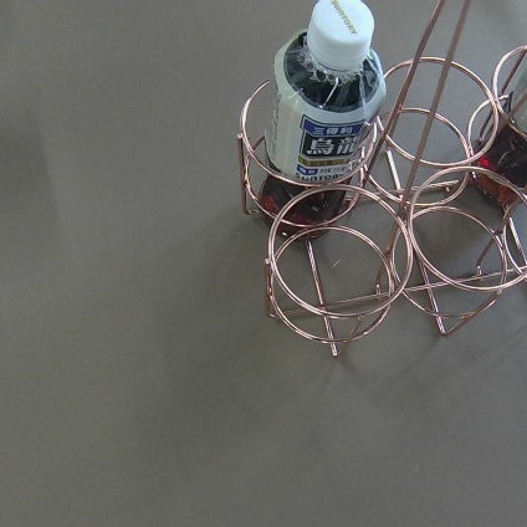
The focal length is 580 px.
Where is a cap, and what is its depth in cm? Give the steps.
Position in the image: (342, 24)
Edges: (307, 35), (372, 35)
Apparent span = 372 − 307 = 65 px
Real span ≈ 3.1 cm
Depth = focal length × real span / apparent span = 580 × 3.1 / 65 = 27.7 cm
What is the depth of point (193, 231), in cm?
45.6
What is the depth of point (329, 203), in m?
0.404
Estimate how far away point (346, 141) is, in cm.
32.1
